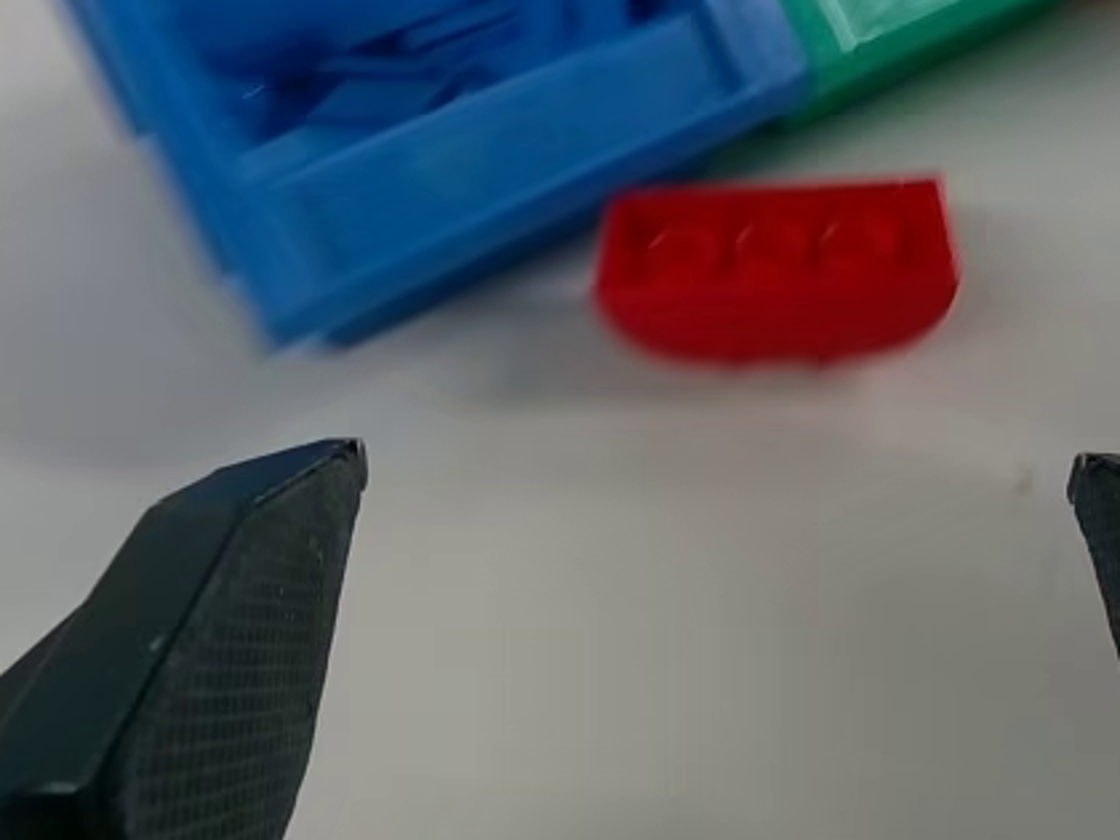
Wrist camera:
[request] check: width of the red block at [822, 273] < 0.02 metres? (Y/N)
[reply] N.
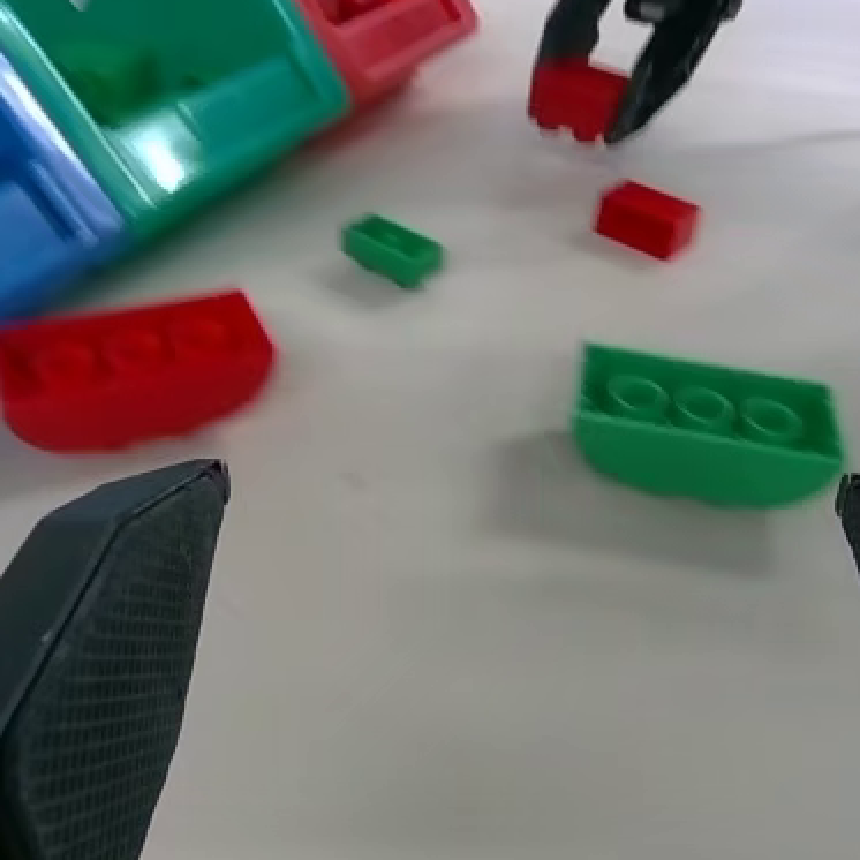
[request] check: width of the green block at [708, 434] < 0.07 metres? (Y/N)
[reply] Y.
